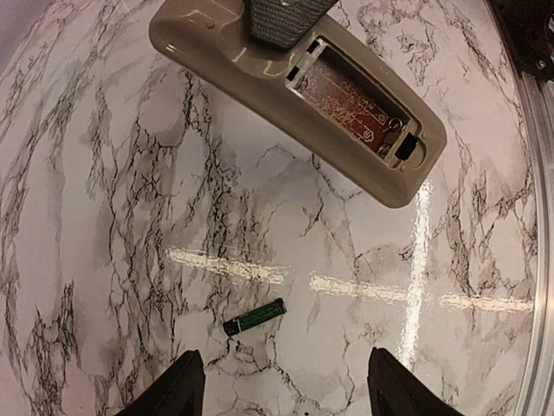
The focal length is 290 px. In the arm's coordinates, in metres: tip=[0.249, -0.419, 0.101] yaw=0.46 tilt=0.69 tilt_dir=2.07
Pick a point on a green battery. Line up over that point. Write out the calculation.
Green battery: at (270, 311)
Going straight down, the gripper lands at: (291, 332)
Error right in the picture: about -0.013 m
Error up in the picture: about 0.015 m
Picture right, in the arm's axes = (cos(yaw), sin(yaw)) = (cos(0.46), sin(0.46)) = (0.896, 0.444)
Picture up, in the arm's axes = (-sin(yaw), cos(yaw)) = (-0.444, 0.896)
Move = error right * picture right + error up * picture up = -0.013 * (0.896, 0.444) + 0.015 * (-0.444, 0.896) = (-0.018, 0.008) m
Target = tip + move = (0.249, -0.419) + (-0.018, 0.008) = (0.231, -0.411) m
Length of the move = sqrt((-0.018)^2 + 0.008^2) = 0.01970 m
Already lined up (within 0.02 m)? 0.01970 < 0.02, so yes
